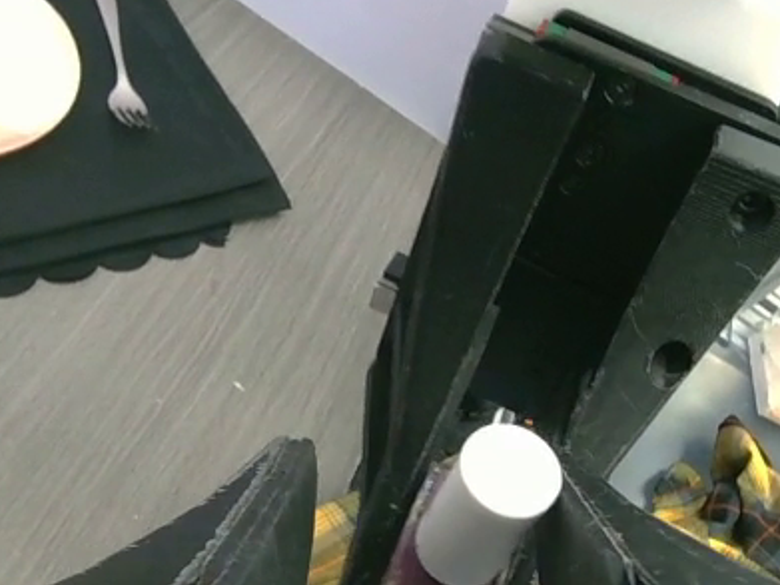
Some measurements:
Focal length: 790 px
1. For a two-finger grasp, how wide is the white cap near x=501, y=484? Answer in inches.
0.5 inches
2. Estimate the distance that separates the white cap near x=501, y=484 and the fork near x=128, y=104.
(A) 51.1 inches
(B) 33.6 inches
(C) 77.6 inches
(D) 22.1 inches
(D)
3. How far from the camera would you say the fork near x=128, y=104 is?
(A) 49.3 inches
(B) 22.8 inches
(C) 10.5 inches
(B)
